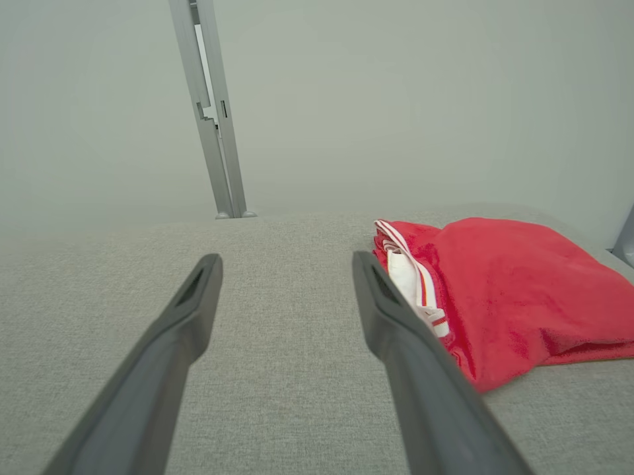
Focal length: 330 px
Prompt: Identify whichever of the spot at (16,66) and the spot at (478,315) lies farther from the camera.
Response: The spot at (16,66).

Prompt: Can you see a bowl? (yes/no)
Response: No.

